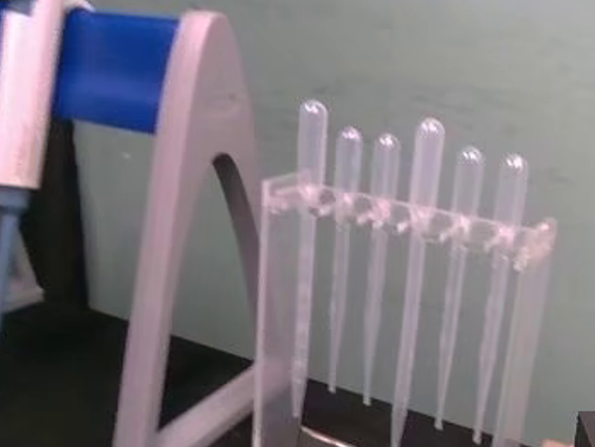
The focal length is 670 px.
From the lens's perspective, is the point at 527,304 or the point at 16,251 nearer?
the point at 527,304

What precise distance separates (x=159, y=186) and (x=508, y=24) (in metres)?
0.44

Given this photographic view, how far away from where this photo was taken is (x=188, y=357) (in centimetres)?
57.9

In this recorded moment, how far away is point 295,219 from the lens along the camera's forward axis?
0.39 m

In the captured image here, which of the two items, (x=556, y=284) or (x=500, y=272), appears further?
(x=556, y=284)

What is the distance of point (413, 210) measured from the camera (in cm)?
34.1

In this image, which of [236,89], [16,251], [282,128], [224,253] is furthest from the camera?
[224,253]

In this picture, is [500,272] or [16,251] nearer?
[500,272]

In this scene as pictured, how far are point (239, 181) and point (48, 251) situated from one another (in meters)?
0.62

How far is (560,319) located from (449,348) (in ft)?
1.31

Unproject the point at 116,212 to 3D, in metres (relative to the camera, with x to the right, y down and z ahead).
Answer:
(-0.263, -0.016, 1.037)

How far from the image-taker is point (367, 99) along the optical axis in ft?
2.54

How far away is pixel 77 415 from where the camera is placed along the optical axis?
50.4cm

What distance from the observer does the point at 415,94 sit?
29.12 inches

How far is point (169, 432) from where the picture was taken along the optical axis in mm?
452

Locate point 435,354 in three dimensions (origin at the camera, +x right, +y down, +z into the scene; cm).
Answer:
(16.9, 16.0, 80.7)

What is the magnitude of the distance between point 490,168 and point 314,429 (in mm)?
367

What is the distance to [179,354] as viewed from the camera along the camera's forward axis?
0.58 meters

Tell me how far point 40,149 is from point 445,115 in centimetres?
43.6

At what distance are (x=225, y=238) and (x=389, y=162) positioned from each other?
0.62 m

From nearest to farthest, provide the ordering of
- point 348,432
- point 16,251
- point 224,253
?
point 348,432
point 16,251
point 224,253

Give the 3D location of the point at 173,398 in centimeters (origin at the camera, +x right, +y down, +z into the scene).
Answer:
(-9.3, 13.3, 52.6)

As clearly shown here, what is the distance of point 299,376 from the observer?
1.407ft
